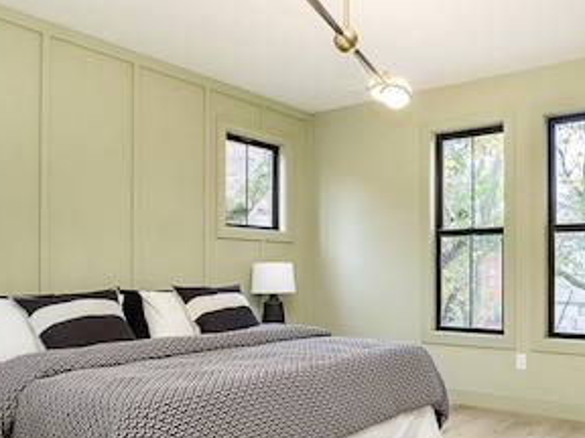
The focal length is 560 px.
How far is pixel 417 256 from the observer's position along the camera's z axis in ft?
15.2

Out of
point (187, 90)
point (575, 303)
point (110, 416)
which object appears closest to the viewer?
point (110, 416)

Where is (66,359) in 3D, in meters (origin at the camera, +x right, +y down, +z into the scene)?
(-0.94, 0.63, 2.70)

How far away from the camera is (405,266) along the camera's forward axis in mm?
4702

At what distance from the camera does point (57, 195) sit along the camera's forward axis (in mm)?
3935

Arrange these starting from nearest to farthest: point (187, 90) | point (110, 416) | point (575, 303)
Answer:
point (110, 416), point (575, 303), point (187, 90)

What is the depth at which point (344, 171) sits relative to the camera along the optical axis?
5.23 m

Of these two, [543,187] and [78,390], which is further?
[543,187]

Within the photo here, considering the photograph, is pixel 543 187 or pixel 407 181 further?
pixel 407 181

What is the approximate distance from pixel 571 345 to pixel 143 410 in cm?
293

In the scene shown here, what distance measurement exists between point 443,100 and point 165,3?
7.17 ft

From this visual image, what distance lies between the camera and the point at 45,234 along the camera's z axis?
3.85m

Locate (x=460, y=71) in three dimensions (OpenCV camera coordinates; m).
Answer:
(1.31, -1.13, 4.24)

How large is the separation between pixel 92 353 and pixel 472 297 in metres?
2.80

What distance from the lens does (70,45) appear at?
407 centimetres

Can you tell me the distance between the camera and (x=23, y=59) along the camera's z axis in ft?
12.7

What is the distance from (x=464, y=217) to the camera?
4469 mm

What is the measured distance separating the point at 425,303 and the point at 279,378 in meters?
2.36

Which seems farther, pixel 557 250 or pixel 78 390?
pixel 557 250

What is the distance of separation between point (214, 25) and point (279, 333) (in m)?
1.95

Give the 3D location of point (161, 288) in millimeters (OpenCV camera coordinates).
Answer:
(-887, 527, 4387)

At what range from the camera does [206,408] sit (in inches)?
85.6

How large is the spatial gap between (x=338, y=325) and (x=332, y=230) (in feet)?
2.92
